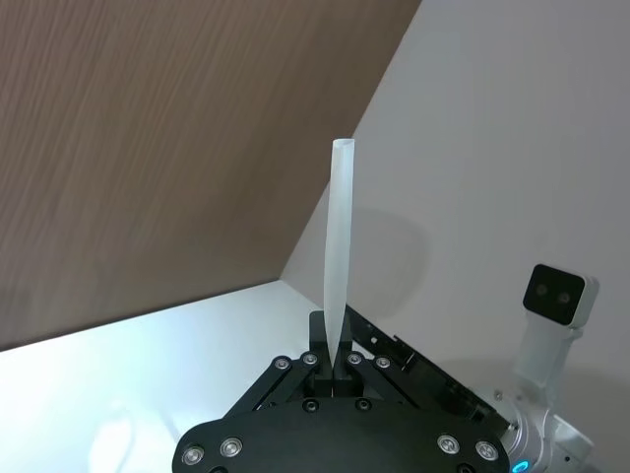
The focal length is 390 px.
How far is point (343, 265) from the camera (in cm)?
16.5
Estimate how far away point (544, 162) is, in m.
0.625
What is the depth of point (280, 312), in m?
0.747
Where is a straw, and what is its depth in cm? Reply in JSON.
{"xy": [337, 256], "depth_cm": 16.5}
